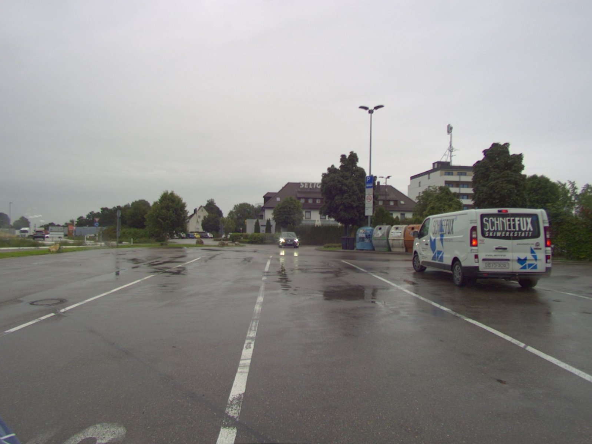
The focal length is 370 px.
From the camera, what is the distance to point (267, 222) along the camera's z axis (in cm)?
6766

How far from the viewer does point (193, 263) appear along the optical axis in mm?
16134

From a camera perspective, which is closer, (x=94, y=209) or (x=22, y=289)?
(x=22, y=289)

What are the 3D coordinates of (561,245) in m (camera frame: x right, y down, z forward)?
(5.90, 0.51, 8.68)

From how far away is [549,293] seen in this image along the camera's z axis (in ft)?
28.1

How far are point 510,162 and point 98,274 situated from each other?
24181 mm

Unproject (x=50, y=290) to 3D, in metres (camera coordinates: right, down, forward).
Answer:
(-5.83, 1.58, 8.39)

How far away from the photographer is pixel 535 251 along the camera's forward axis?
28.5 feet

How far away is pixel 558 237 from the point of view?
8.71 meters

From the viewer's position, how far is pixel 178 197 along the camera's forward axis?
3846 centimetres

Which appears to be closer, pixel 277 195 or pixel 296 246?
pixel 296 246

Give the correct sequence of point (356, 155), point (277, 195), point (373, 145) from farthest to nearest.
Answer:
point (277, 195), point (356, 155), point (373, 145)

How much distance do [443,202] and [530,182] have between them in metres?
15.5

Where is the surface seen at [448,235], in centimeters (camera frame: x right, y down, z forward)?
(428, 37, 1077)

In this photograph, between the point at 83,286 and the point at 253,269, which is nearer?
the point at 83,286

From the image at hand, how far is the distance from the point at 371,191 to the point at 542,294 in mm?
19206

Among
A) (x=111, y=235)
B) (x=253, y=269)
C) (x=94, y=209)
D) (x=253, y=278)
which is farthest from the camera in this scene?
(x=111, y=235)

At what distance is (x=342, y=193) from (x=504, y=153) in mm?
11060

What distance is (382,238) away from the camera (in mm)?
24572

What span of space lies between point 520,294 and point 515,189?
1698cm

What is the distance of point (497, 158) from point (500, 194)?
2997 mm

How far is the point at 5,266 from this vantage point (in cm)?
1313

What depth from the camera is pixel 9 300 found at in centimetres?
712
